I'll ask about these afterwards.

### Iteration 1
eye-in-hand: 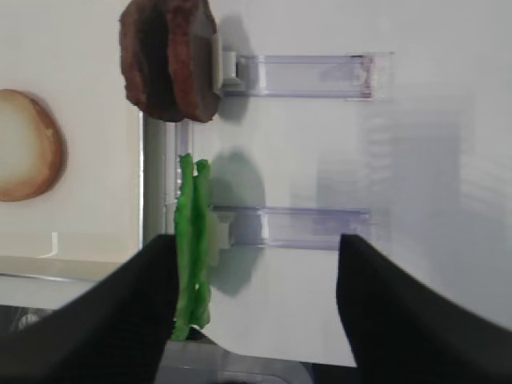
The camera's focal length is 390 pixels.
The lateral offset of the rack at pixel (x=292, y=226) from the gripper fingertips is 3.0 cm to the right.
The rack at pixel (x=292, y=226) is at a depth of 32.9 cm.
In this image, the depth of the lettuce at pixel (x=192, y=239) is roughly 23.8 cm.

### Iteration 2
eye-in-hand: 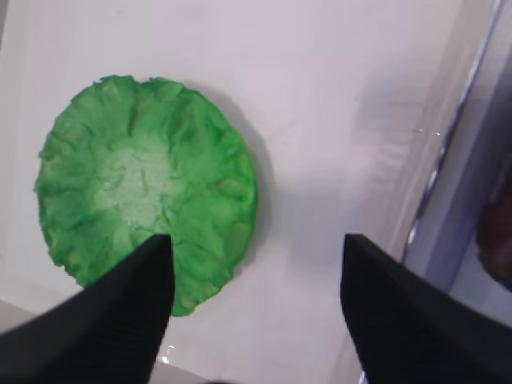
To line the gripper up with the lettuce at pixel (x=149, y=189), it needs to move 5.3 cm to the left.
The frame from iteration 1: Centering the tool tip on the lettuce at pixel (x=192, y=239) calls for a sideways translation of 3.9 cm to the left.
